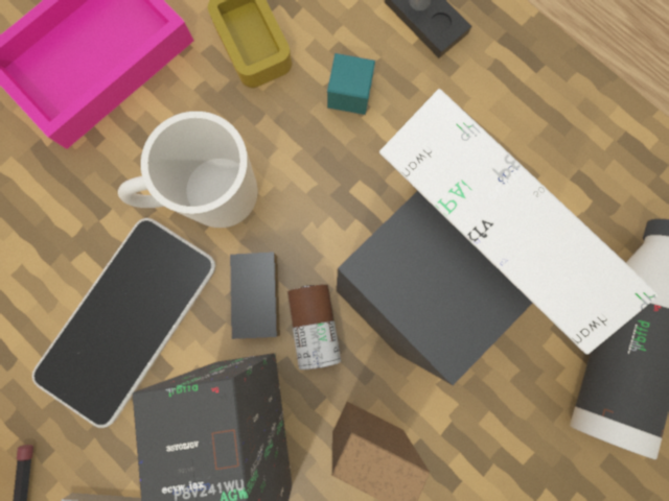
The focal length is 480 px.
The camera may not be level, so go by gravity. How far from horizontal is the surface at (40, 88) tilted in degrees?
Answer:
0°
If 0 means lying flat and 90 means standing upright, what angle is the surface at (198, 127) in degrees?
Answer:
87°
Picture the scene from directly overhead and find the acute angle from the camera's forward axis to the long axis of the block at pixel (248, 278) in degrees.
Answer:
3°
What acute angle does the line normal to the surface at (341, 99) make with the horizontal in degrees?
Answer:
0°
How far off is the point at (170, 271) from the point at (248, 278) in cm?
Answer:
6.8 cm
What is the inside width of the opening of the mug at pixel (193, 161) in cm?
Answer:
6.3 cm
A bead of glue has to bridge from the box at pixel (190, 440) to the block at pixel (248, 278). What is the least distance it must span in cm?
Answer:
1.3 cm
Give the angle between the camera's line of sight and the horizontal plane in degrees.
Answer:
82°
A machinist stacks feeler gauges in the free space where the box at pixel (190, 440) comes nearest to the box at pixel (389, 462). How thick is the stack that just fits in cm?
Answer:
3.7 cm
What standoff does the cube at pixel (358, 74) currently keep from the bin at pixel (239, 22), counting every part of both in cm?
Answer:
3.8 cm
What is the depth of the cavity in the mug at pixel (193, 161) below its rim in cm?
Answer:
7.2 cm
